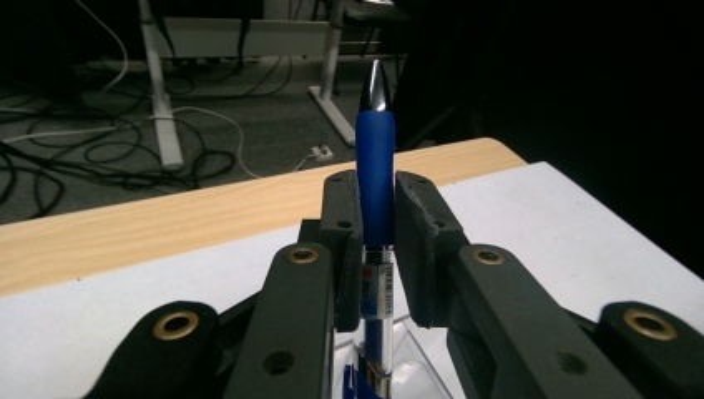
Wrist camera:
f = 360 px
> Distance of the pen near (377,158) from the lens? Say it as you would aloud.
ten centimetres
> Estimate depth: point (190,155). Say it as you would aloud.
one hundred thirty-seven centimetres
> Does the gap between the lens and point (273,54) exceed 76 centimetres? True or false?
true
> Depth of point (567,147) from the viewer? Say it as you would aloud.
ninety-three centimetres
